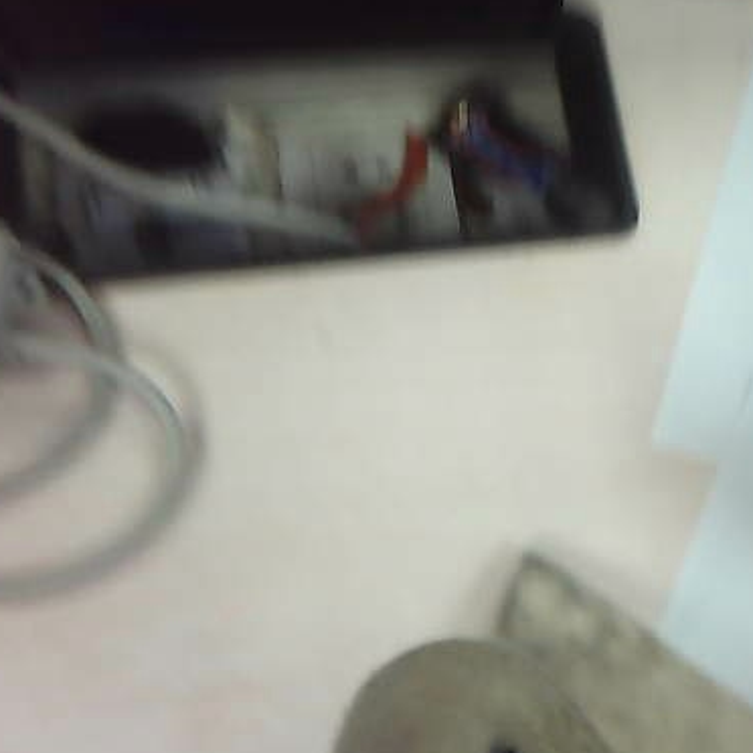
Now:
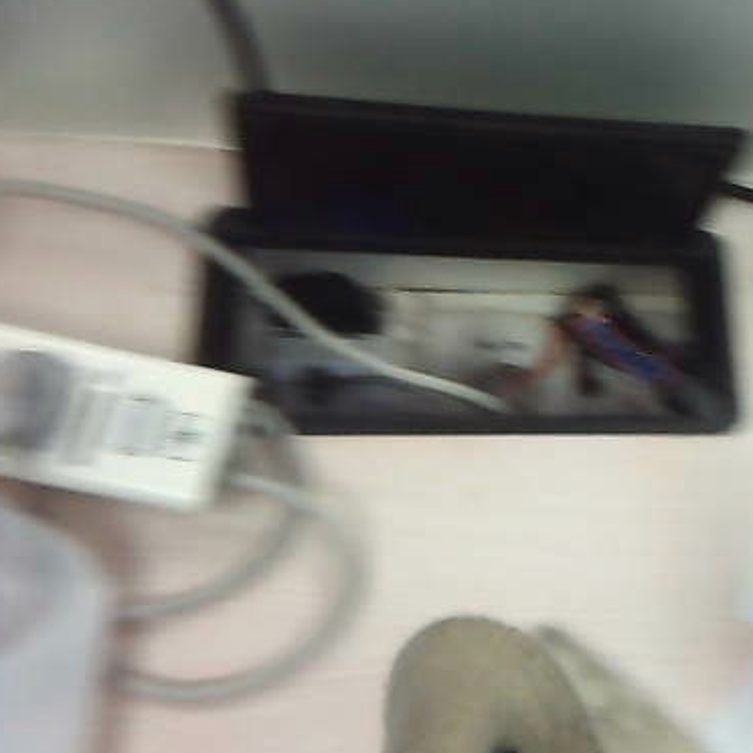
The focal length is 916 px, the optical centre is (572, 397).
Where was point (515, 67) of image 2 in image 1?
out of view
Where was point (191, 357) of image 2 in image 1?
out of view
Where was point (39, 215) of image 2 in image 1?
out of view
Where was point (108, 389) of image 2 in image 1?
out of view
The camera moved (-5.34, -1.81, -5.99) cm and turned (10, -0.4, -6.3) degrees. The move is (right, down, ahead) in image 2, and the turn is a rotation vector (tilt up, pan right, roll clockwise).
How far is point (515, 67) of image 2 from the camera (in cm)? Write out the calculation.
In image 1: out of view, so can't triangulate
Estimated depth ≈ 40.9 cm
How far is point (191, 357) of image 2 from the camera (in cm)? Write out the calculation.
In image 1: out of view, so can't triangulate
Estimated depth ≈ 41.4 cm
